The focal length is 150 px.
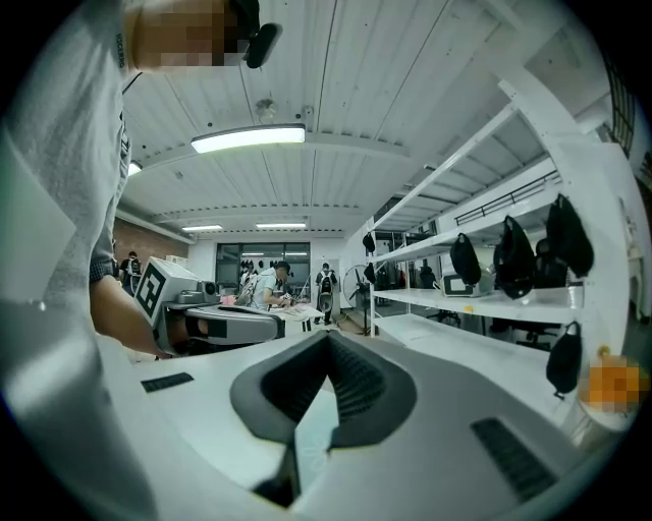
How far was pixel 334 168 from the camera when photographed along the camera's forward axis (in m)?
2.31

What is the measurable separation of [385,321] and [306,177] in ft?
8.41

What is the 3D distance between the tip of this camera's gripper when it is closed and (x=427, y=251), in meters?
1.59

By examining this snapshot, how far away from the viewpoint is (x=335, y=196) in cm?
320.4

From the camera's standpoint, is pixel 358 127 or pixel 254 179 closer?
pixel 358 127

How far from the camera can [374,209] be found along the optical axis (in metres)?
3.24

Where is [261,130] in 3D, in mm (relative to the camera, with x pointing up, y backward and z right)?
(1171, -1145, -607)

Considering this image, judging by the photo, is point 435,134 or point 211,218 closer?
point 435,134

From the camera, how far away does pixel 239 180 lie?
2395mm

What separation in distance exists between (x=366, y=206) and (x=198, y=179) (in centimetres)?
355.5

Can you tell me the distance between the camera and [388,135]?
160.0cm

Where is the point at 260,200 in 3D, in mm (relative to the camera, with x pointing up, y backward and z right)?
(1222, -3184, -1471)

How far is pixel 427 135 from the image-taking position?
1375 millimetres

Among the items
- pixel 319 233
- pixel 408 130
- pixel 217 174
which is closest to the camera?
pixel 408 130

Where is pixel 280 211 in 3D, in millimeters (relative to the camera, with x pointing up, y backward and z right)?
(1066, -3533, -1090)

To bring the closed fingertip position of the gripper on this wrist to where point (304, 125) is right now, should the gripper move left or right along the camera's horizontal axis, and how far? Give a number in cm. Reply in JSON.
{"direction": "left", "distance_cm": 20.1}

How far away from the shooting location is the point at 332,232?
5010mm

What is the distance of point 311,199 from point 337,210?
74.7 centimetres

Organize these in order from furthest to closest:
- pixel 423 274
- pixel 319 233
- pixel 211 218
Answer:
pixel 319 233 → pixel 211 218 → pixel 423 274

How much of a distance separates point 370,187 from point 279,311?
2753 mm

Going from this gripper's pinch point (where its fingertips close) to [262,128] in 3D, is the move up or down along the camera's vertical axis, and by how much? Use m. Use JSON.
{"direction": "up", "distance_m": 1.241}

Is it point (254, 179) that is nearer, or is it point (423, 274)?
point (254, 179)

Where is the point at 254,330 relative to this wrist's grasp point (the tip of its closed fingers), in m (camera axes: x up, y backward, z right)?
(-0.023, -0.034, -0.067)

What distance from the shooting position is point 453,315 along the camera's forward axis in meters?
2.33

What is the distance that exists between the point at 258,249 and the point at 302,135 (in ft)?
13.54

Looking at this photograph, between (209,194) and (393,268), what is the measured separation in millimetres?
6144

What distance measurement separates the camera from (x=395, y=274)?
5.64 metres
